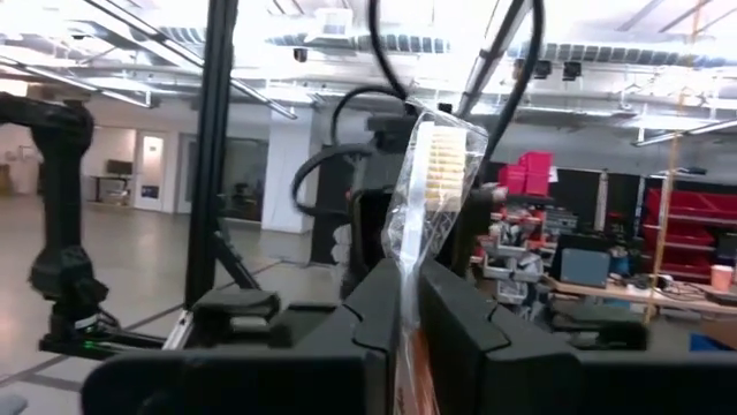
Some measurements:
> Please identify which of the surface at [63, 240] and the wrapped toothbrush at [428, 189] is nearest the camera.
wrapped toothbrush at [428, 189]
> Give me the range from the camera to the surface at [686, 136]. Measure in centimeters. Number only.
432.7
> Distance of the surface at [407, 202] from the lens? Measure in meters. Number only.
0.112
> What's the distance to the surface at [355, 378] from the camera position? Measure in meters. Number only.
0.035
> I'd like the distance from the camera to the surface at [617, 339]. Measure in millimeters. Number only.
139
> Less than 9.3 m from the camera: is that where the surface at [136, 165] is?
Yes.
